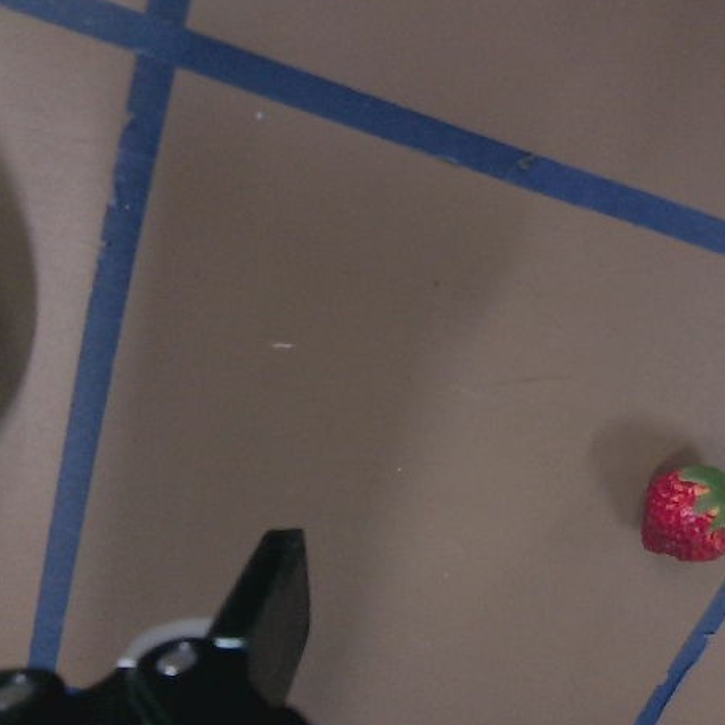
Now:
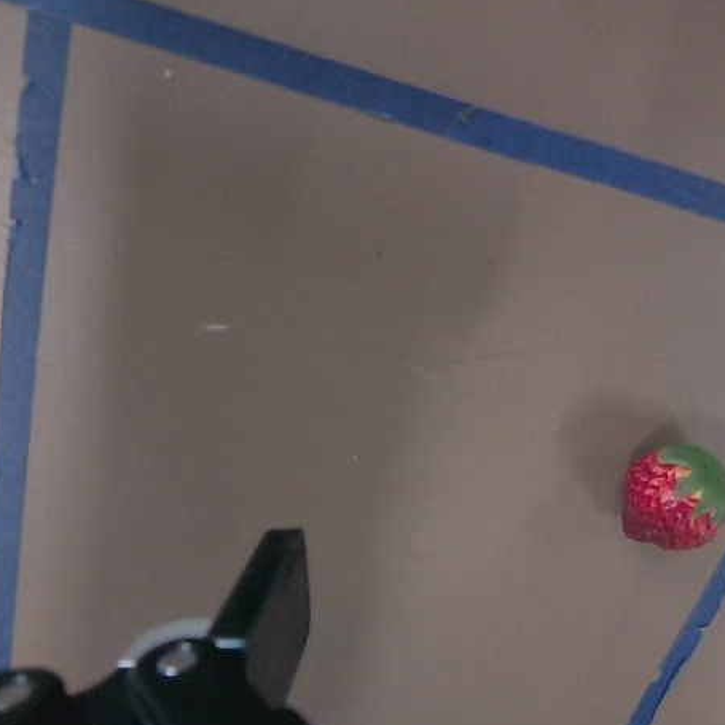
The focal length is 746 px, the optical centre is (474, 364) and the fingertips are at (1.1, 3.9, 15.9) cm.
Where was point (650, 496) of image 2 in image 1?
[671, 510]
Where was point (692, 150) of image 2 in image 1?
out of view
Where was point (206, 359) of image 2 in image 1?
[270, 374]
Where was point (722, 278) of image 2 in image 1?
out of view
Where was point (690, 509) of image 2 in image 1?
[707, 523]
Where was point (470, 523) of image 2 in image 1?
[500, 531]
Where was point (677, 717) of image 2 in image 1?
[681, 718]
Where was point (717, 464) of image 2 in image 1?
out of view
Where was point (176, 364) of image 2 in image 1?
[241, 378]
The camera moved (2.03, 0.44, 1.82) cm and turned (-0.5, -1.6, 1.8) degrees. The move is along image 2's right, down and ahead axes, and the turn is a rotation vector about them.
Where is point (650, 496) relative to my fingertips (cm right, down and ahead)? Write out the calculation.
In image 1: (671, 510)
Lens distortion: small
With the camera's turn undone = (671, 510) rotated by (0.5, 1.6, -1.8) degrees = (698, 498)
Parallax in x = 698 - 650 = 48 px
Pixels from centre = 698 - 474 = 224 px
Depth = (focal length * move right - pixels from centre * move ahead) / parallax = (746 * 2.03 - 224 * 1.82) / 48 = (1514.38 - 407.68) / 48 = 1106.7 / 48 = 23.1 cm
Right of the camera = (x - centre x) * depth / focal length = (650 - 474) * 23.1 / 746 = 5.4 cm
Down from the camera = (y - centre y) * depth / focal length = (496 - 364) * 23.1 / 746 = 4.1 cm
Offset = (right, down, depth) - fingertips = (5.4, 4.1, 23.1) - (1.1, 3.9, 15.9) = (4.3, 0.2, 7.2) cm
Between the fingers? no
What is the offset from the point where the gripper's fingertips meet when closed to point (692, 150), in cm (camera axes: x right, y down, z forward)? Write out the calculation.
In image 1: out of view, so can't triangulate
Depth ~ 19.8 cm
Right of the camera = (x - centre x) * depth / focal length = (692 - 474) * 19.8 / 746 = 5.8 cm
Down from the camera = (y - centre y) * depth / focal length = (150 - 364) * 19.8 / 746 = -5.7 cm
Offset = (right, down, depth) - fingertips = (5.8, -5.7, 19.8) - (1.1, 3.9, 15.9) = (4.7, -9.6, 3.9) cm
Between the fingers? no
